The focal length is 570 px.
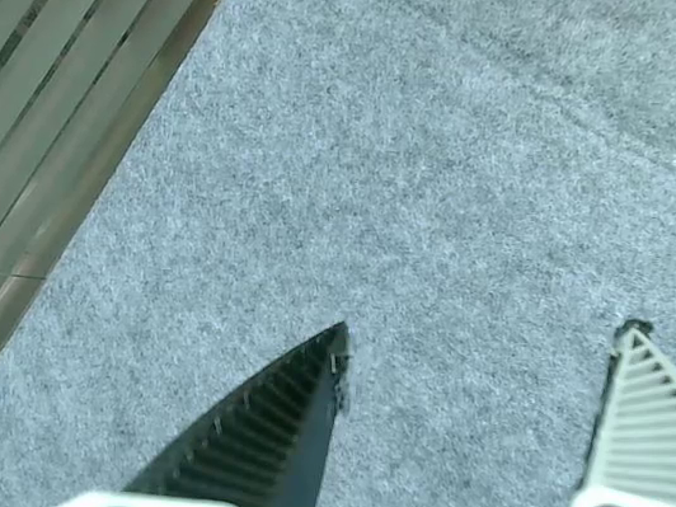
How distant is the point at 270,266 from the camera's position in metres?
0.24

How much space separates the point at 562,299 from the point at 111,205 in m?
0.21

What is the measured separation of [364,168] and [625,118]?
98 millimetres

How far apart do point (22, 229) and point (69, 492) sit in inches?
5.17

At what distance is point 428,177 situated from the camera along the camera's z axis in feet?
0.73

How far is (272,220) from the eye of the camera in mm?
246

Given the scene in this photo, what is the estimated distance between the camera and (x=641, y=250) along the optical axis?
19.1 centimetres

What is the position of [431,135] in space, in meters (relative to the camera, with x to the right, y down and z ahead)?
(0.037, -0.046, 0.223)

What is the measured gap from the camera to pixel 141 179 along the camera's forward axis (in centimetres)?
27.5

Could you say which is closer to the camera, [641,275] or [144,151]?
[641,275]

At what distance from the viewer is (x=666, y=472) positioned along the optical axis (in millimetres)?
81

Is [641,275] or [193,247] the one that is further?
[193,247]

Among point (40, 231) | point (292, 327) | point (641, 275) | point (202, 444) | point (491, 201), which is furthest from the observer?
point (40, 231)

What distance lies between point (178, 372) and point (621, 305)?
0.597 ft

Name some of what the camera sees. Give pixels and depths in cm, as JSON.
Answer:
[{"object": "carpet meeting brown boards", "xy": [74, 88], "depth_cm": 27.9}]

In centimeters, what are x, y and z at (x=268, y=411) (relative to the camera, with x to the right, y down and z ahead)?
(-1.3, 2.9, 10.5)

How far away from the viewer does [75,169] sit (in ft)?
0.98

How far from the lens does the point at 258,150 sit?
25.2cm
